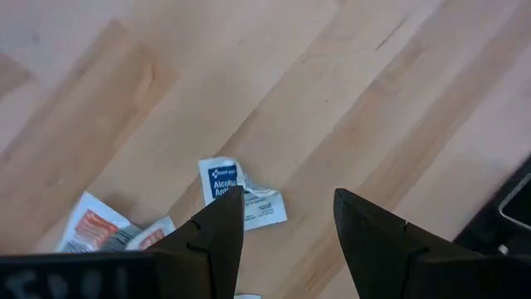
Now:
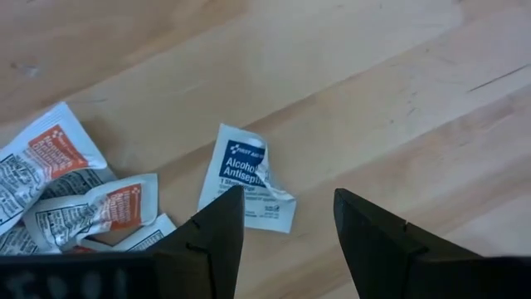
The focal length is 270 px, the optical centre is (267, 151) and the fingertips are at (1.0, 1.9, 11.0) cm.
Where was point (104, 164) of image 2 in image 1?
[128, 223]
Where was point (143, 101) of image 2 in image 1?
[138, 168]
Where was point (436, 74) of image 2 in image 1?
[343, 50]
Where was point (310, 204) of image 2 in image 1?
[294, 191]
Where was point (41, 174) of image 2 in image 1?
[91, 247]
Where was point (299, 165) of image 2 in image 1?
[269, 165]
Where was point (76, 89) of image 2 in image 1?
[91, 179]
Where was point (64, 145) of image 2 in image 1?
[98, 221]
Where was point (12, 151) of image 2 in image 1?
[67, 239]
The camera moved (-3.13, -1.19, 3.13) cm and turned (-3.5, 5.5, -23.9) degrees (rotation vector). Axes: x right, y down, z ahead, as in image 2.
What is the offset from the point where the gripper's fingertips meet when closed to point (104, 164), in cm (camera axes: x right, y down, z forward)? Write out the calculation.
Same point in image 1: (128, 223)
Lens distortion: small
With the camera's turn undone = (128, 223) rotated by (3.5, -5.5, 23.9) degrees = (80, 139)
Shift in y = 139 - 164 = -25 px
Pixels from centre = 139 - 151 = -12 px
Depth = (focal length · move down - pixels from centre · move ahead) / shift = (270 · (-1.19) - (-12) · 3.13) / (-25) = (-321.3 - (-37.56)) / (-25) = -283.74 / (-25) = 11.3 cm
Right of the camera = (x - centre x) · depth / focal length = (104 - 267) · 11.3 / 270 = -6.8 cm
Down from the camera = (y - centre y) · depth / focal length = (164 - 151) · 11.3 / 270 = 0.5 cm
From the fingertips = (right, down, depth) - fingertips = (-6.8, 0.5, 11.3) - (1.0, 1.9, 11.0) = (-7.8, -1.4, 0.3) cm
If I closed now, would that point be between the fingertips? no
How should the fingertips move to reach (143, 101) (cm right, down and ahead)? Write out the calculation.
Same point in image 1: (138, 168)
Lens distortion: small
With the camera's turn undone = (138, 168) rotated by (3.5, -5.5, 23.9) degrees = (113, 90)
Shift in x = 113 - 143 = -30 px
Pixels from centre = 113 - 267 = -154 px
Depth = (focal length · move right - pixels from centre · move ahead) / shift = (270 · (-3.13) - (-154) · 3.13) / (-30) = (-845.1 - (-482.02)) / (-30) = -363.08 / (-30) = 12.1 cm
Right of the camera = (x - centre x) · depth / focal length = (143 - 267) · 12.1 / 270 = -5.6 cm
Down from the camera = (y - centre y) · depth / focal length = (101 - 151) · 12.1 / 270 = -2.2 cm
From the fingertips = (right, down, depth) - fingertips = (-5.6, -2.2, 12.1) - (1.0, 1.9, 11.0) = (-6.6, -4.1, 1.1) cm
If I closed now, would that point be between the fingertips? no
